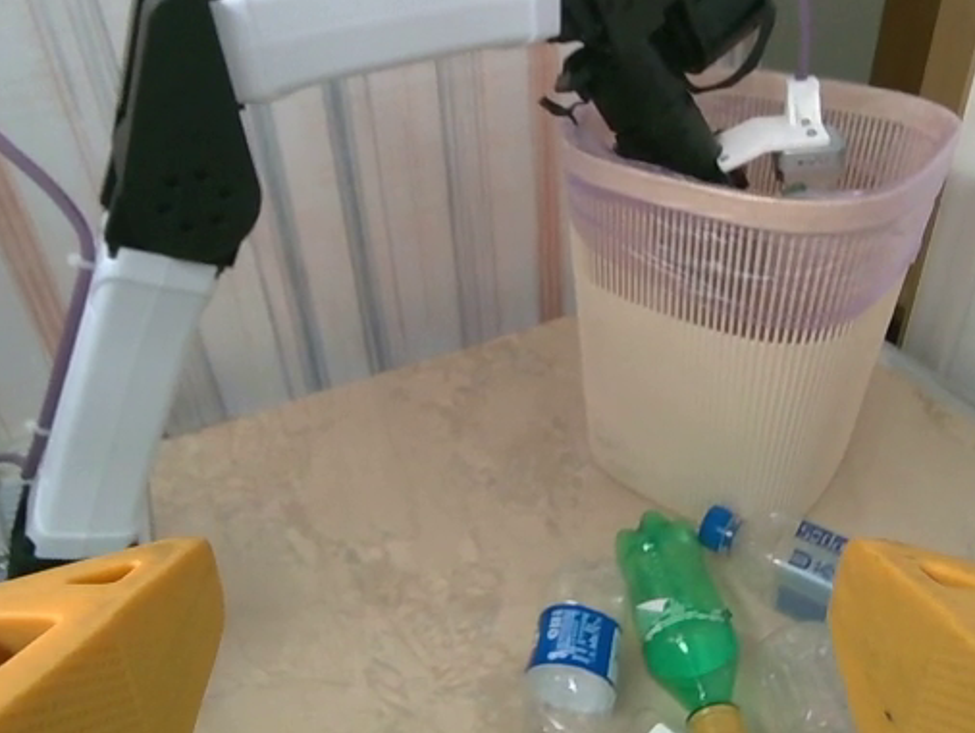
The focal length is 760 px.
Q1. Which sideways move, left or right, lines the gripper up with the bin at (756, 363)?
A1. Right

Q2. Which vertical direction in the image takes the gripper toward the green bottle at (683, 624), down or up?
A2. Down

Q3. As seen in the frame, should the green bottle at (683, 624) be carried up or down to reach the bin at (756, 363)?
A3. Up

